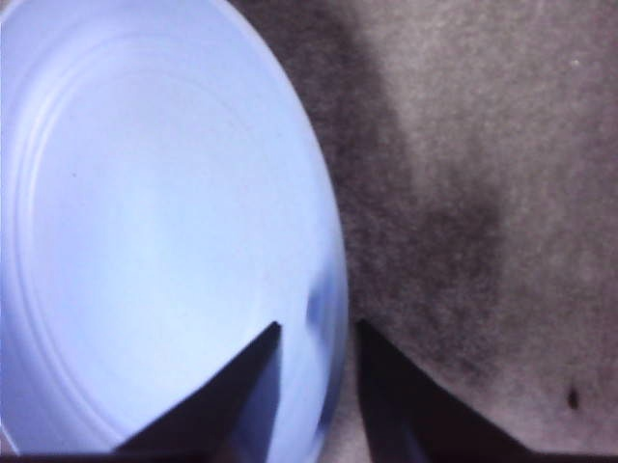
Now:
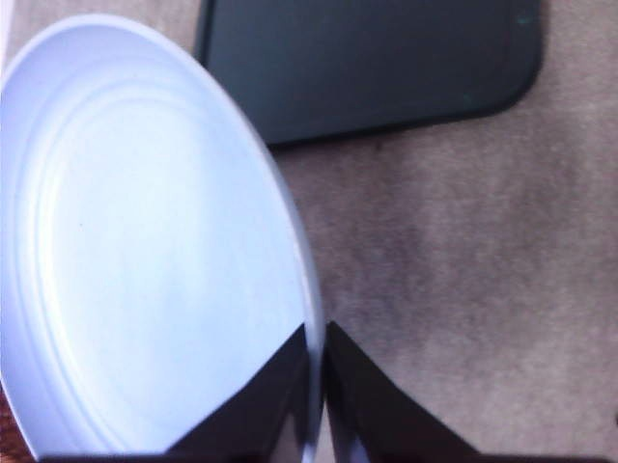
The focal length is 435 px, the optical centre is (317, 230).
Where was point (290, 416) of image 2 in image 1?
on the gripper
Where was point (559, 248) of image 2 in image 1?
[516, 117]
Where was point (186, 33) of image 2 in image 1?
out of view
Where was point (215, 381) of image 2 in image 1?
out of view
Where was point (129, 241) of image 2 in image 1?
out of view
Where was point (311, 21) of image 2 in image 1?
out of view
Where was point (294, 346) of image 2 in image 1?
on the gripper
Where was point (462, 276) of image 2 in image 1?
[356, 166]
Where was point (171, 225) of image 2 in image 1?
out of view
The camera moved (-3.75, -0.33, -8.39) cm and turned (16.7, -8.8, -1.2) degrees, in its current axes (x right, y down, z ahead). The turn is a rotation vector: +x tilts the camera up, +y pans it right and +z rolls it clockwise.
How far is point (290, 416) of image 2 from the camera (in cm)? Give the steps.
In image 1: it moves with the camera, so can't triangulate
Depth by eye: about 7.8 cm
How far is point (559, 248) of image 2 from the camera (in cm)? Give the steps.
In image 1: (516, 117)
Lens distortion: small
With the camera's turn undone = (516, 117) rotated by (-16.7, 8.8, 1.2) degrees = (597, 248)
Disparity in x = 597 - 559 = 38 px
Pixels from centre = 597 - 317 = 280 px
Depth = (focal length * move right - pixels from centre * move ahead) / disparity = (435 * (-3.75) - 280 * (-8.39)) / 38 = (-1631.25 - (-2349.2)) / 38 = 717.95 / 38 = 18.9 cm
